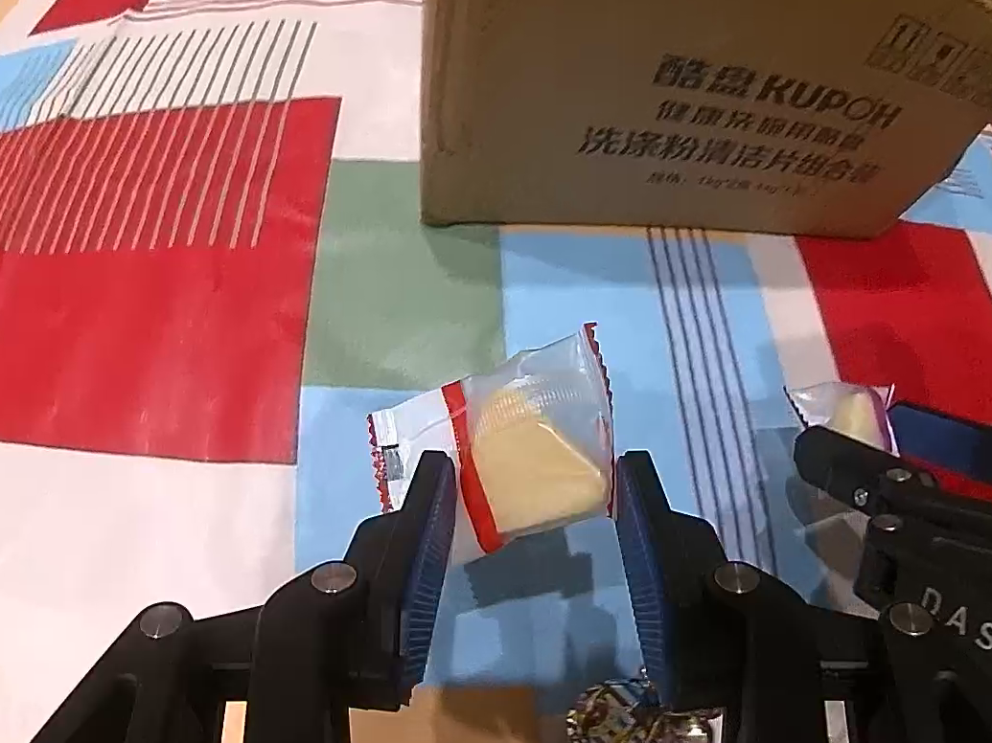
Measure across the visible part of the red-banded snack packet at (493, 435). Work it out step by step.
Actual size ≈ 3.6 cm
Opposite edges: (473, 375), (526, 533)
Size in pixels = √((526 − 473)² + (533 − 375)²) = 167 px
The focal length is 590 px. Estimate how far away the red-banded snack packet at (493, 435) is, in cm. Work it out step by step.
Depth = focal length × actual size ÷ size in pixels = 590 × 3.6 ÷ 167 = 12.7 cm
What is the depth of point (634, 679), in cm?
15.3
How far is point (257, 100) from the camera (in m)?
0.246
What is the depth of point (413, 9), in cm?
29.8
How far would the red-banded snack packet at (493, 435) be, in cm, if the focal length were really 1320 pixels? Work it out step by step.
Depth = focal length × actual size ÷ size in pixels = 1320 × 3.6 ÷ 167 = 28.5 cm
